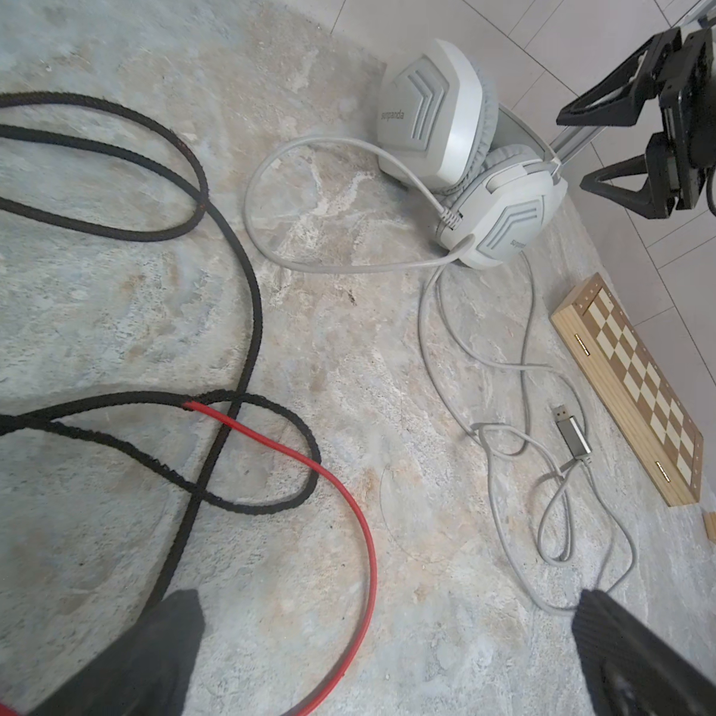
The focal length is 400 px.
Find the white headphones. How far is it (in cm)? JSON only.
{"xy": [465, 145], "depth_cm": 28.9}
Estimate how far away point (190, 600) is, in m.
0.085
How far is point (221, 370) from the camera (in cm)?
19.8
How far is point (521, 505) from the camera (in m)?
0.298
